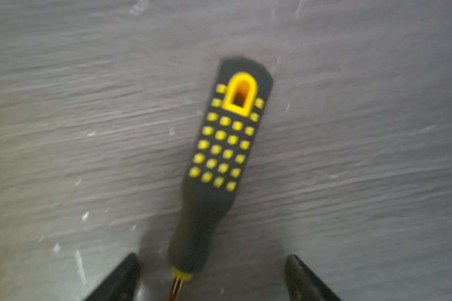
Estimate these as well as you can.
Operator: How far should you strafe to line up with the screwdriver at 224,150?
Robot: Right by 0.004 metres
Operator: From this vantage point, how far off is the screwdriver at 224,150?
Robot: 0.089 metres
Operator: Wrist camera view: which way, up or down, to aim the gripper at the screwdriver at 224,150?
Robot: Up
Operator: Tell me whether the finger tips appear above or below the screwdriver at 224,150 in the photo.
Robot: Below
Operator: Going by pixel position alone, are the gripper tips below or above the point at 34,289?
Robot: Above
